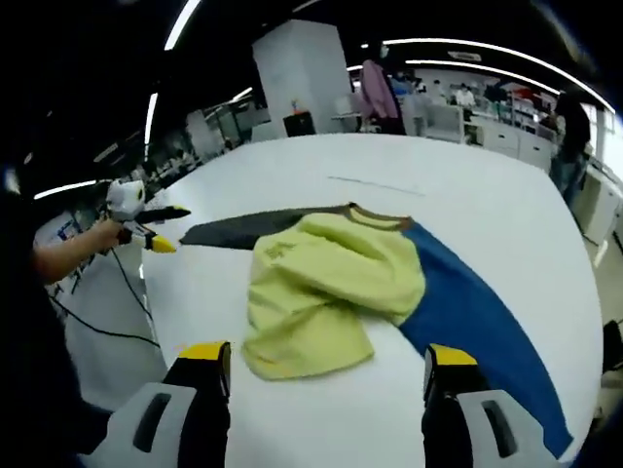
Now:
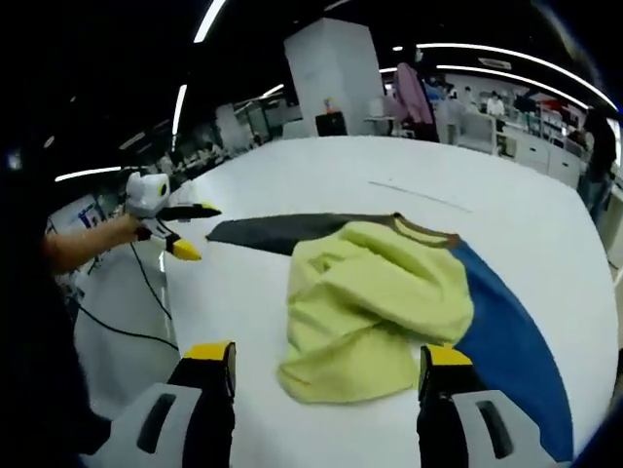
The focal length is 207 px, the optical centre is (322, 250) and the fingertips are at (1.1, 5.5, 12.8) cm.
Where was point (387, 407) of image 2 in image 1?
[344, 379]
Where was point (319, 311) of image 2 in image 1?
[273, 293]
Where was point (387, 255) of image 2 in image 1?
[342, 242]
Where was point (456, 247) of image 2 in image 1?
[408, 228]
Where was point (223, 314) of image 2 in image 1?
[198, 312]
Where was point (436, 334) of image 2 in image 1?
[388, 309]
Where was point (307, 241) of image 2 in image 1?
[267, 235]
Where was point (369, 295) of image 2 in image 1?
[321, 277]
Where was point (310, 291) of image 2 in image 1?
[263, 275]
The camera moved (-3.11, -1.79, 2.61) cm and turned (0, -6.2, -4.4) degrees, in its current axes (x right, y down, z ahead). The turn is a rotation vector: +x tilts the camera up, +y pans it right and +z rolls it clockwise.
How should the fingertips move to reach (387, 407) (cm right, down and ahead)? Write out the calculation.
In image 1: (344, 379)
Lens distortion: too large to triangulate
Depth by eye ≈ 14.9 cm
Right of the camera ≈ 6.3 cm
Down from the camera ≈ 15.1 cm
Offset = (right, down, depth) - fingertips = (6.3, 15.1, 14.9) - (1.1, 5.5, 12.8) = (5.2, 9.6, 2.1) cm
Between the fingers? no
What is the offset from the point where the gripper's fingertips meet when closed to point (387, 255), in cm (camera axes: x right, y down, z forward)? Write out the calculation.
In image 1: (342, 242)
Lens distortion: too large to triangulate
Depth by eye ≈ 29.5 cm
Right of the camera ≈ 9.7 cm
Down from the camera ≈ 0.9 cm
Offset = (right, down, depth) - fingertips = (9.7, 0.9, 29.5) - (1.1, 5.5, 12.8) = (8.6, -4.6, 16.7) cm
Between the fingers? no
